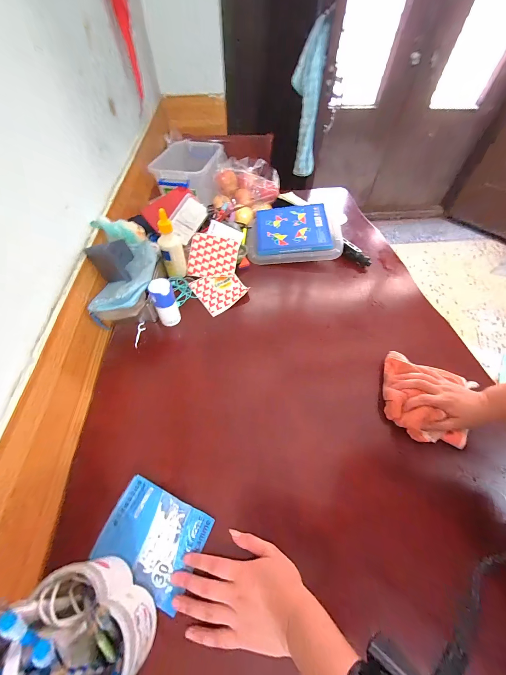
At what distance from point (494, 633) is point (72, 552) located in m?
0.570

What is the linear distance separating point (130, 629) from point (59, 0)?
125.5 cm

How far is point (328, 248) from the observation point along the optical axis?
2.320 feet

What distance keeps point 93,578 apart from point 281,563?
0.752 feet

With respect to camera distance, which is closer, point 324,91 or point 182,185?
point 182,185

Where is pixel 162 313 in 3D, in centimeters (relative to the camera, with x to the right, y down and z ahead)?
(-21.9, -5.7, 57.6)

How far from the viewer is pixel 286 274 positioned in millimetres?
735

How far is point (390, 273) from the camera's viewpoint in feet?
2.368

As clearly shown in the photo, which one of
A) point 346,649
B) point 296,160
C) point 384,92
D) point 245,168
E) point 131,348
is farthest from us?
point 384,92

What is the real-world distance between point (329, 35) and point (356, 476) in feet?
4.624

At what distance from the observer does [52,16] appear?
0.571 metres

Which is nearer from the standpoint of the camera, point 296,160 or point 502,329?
point 296,160

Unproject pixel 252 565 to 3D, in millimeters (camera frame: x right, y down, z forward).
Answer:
(0, 309, 322)

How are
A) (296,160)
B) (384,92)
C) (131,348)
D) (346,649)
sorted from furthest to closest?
(384,92), (296,160), (131,348), (346,649)

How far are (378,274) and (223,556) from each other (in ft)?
2.493

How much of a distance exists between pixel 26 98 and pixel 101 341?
0.674 metres

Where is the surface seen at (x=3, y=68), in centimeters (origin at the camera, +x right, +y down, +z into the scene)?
(-58.5, -63.0, 55.6)

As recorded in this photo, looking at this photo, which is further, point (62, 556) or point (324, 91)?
point (324, 91)

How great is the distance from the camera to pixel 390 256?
0.766 m

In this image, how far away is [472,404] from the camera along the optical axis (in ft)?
1.370

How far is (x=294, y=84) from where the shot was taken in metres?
1.016

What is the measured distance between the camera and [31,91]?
60.4 cm

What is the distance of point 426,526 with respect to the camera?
376 mm
